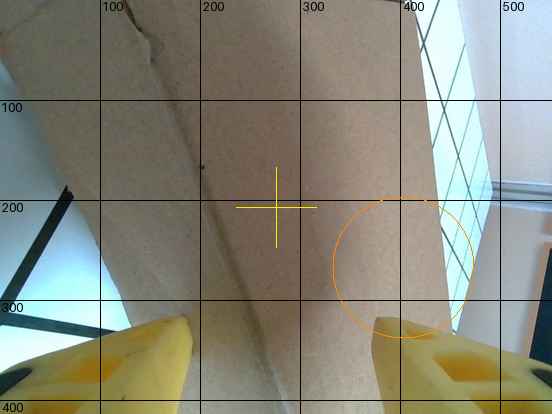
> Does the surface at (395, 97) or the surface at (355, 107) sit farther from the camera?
The surface at (395, 97).
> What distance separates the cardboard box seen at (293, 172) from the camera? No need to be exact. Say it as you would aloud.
Ninety-one millimetres.
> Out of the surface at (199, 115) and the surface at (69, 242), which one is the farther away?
The surface at (69, 242).
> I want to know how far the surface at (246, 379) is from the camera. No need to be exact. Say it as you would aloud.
Eighty-nine millimetres.
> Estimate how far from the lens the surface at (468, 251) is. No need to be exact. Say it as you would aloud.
Five hundred ninety-nine millimetres.
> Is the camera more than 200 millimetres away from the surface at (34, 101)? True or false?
False.
